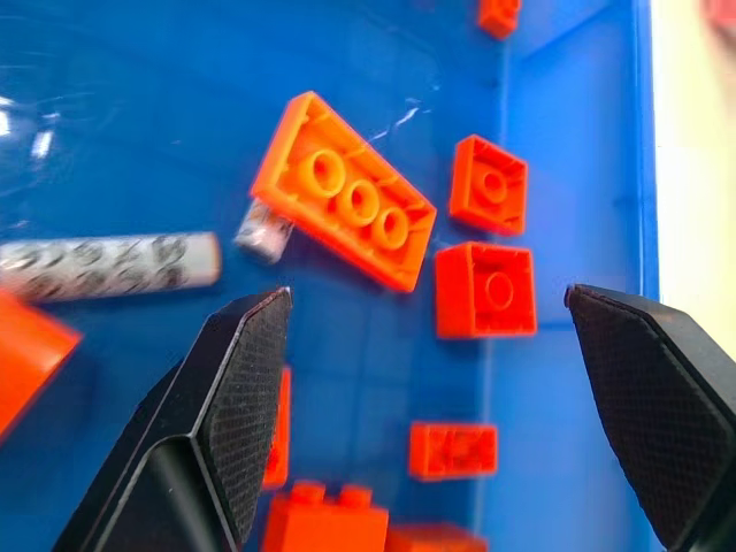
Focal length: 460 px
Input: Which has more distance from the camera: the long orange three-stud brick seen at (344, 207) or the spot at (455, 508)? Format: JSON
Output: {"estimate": "spot at (455, 508)"}
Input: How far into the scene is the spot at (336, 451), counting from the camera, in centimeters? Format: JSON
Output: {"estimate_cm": 14.6}
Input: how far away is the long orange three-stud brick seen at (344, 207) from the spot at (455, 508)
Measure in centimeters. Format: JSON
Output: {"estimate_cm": 11.5}
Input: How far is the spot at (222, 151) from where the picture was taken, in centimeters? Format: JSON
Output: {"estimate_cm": 14.2}
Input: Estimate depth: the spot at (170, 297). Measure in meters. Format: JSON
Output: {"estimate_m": 0.126}
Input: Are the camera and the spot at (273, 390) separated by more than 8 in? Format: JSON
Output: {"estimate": false}
